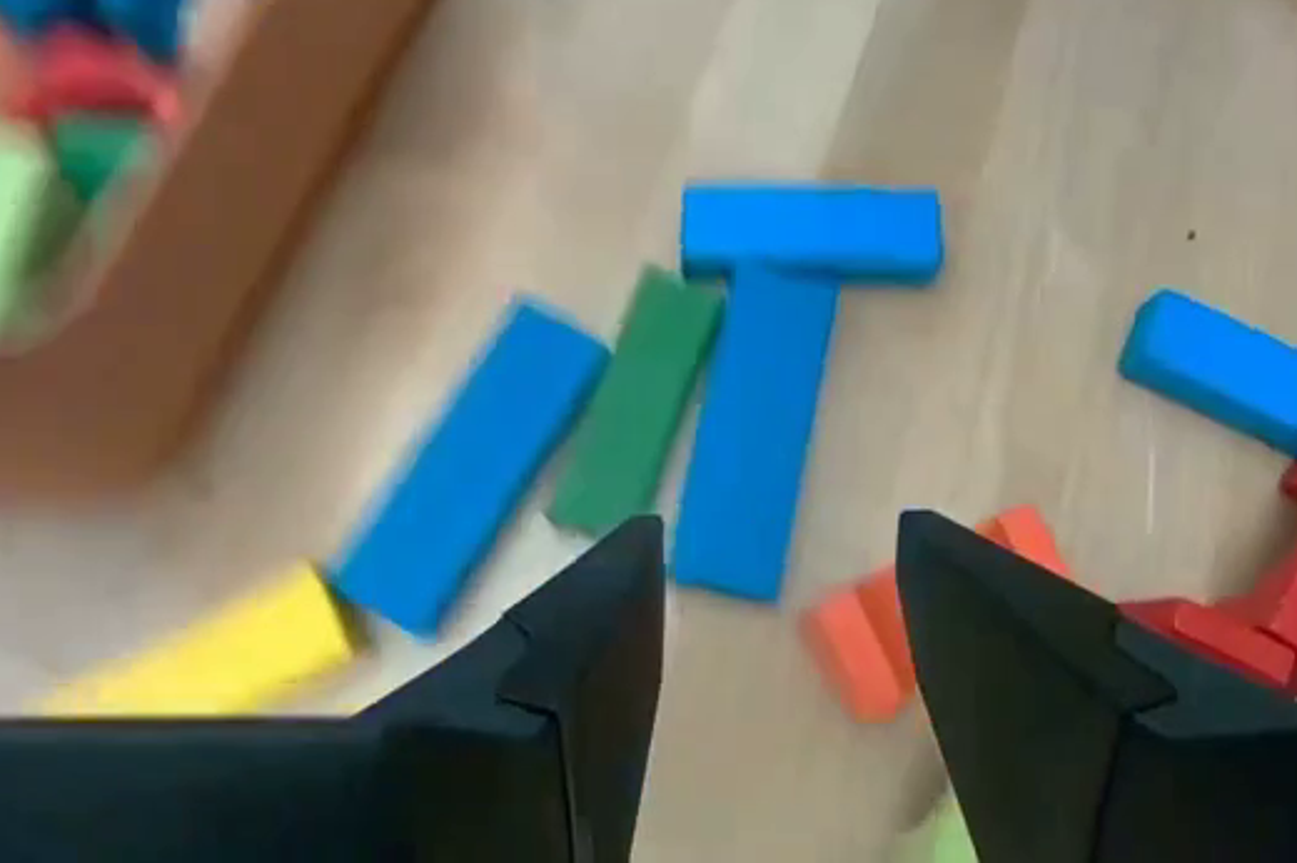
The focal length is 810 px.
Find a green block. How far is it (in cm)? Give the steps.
Position in the image: (637, 395)
Endpoints: (588, 534), (682, 279)
Apparent size = sqrt((682 - 588)^2 + (534 - 279)^2) = 272 px
True size: about 7.6 cm
Depth = focal length * true size / apparent size = 810 * 7.6 / 272 = 22.6 cm
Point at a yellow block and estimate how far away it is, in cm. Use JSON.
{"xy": [195, 652], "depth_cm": 19.7}
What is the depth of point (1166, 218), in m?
0.257
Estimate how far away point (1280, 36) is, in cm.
27.8
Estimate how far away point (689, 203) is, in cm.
23.7
